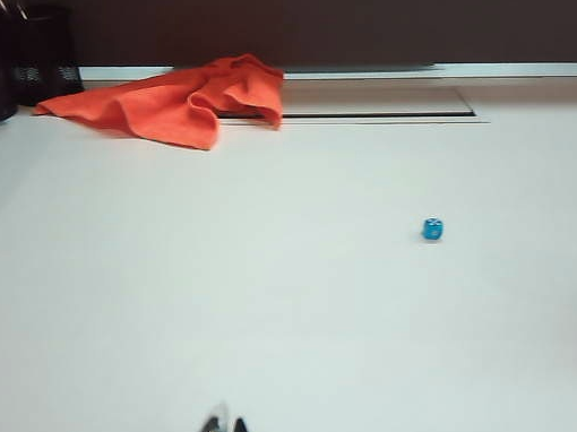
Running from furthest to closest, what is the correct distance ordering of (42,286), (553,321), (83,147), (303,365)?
1. (83,147)
2. (42,286)
3. (553,321)
4. (303,365)

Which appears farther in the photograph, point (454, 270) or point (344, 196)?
point (344, 196)

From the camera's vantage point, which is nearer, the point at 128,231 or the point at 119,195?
the point at 128,231

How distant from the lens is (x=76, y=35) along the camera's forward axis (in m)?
0.65

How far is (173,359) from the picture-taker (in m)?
0.28

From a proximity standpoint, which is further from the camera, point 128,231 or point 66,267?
point 128,231

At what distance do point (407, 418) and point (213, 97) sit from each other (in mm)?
434

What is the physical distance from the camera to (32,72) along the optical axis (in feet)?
1.98

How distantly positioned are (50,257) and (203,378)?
163 millimetres

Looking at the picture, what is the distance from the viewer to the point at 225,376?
0.887 ft

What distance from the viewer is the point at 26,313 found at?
31.1cm

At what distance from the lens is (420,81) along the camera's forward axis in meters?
0.68

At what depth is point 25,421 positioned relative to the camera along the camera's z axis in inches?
9.72

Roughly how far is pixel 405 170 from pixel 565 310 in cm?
19.5

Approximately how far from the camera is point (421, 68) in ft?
2.33

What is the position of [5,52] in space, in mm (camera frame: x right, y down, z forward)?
(-322, -186, 585)

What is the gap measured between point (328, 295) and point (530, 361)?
11.7cm

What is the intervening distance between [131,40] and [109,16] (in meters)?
0.04

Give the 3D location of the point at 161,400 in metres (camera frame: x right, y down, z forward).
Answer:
(-0.065, 0.094, 0.257)

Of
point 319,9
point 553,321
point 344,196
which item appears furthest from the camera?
point 319,9

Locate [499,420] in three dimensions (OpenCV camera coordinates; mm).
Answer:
(102, 99, 249)

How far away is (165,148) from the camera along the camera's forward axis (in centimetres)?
51.3

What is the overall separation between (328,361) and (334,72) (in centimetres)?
50.5
